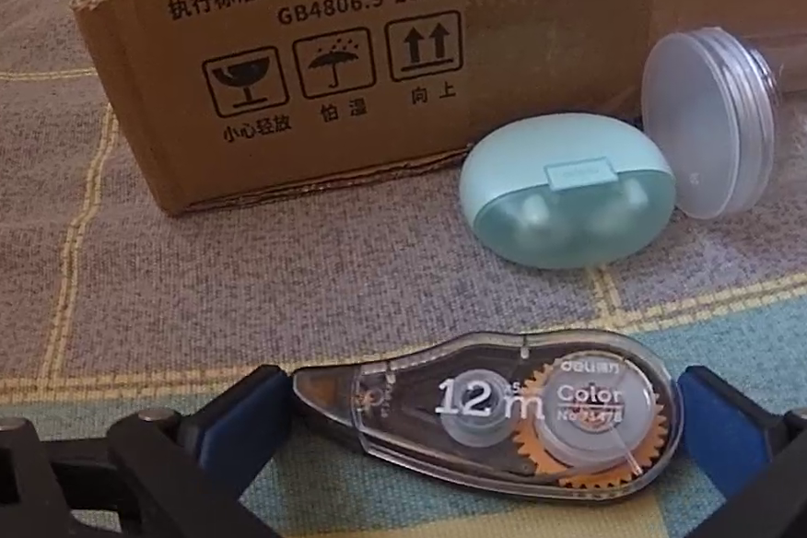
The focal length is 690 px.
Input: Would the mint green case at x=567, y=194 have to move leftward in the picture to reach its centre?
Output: yes
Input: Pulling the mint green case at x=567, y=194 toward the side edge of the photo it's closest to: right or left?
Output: right
